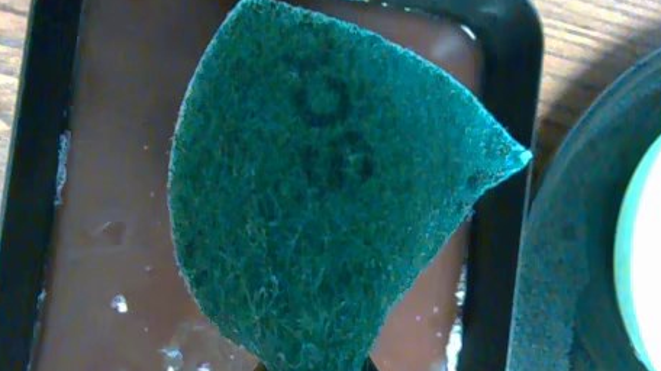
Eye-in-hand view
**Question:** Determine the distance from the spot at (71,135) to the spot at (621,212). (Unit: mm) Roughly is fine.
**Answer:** 262

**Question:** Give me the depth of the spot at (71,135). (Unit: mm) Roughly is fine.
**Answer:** 176

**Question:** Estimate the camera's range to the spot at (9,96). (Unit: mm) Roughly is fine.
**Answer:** 180

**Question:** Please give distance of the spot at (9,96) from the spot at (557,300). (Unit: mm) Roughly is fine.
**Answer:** 263

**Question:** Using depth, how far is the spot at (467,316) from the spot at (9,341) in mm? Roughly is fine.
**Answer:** 179

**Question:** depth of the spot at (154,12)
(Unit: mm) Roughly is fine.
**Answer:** 187

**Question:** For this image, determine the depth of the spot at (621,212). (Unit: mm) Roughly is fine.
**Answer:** 247

